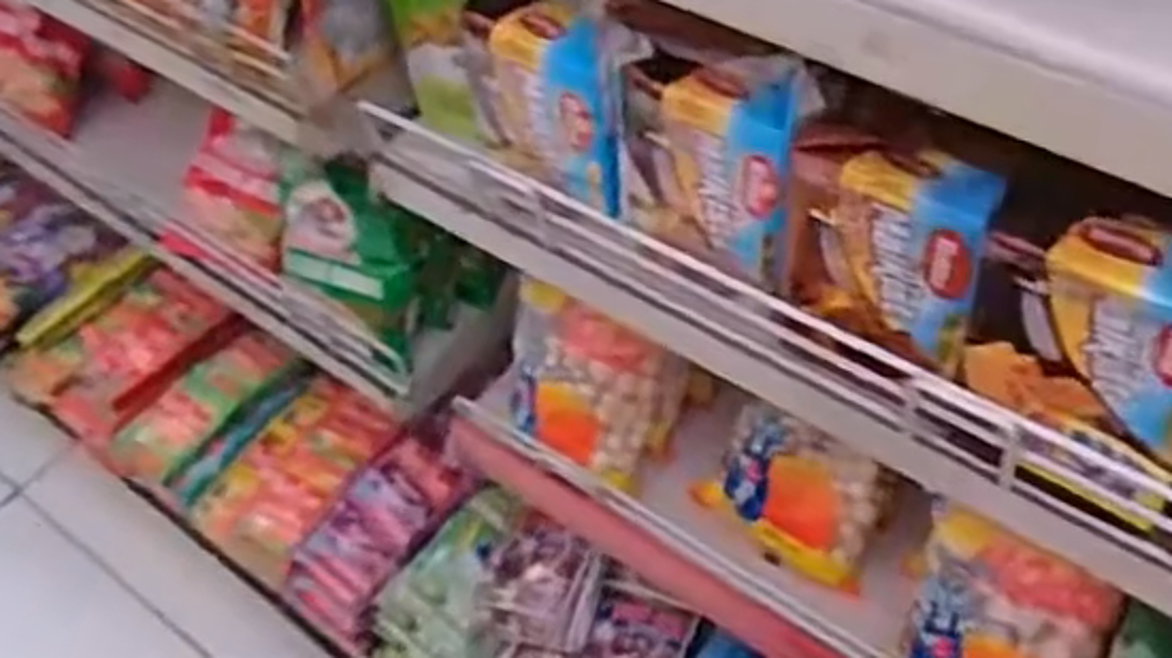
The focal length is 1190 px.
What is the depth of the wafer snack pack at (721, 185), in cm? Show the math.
Endpoints: (754, 55), (756, 284)
Physical size ~ 9.2 cm
Apparent size = sqrt((756 - 754)**2 + (284 - 55)**2) = 229 px
Depth = focal length * physical size / apparent size = 1190 * 9.2 / 229 = 47.8 cm
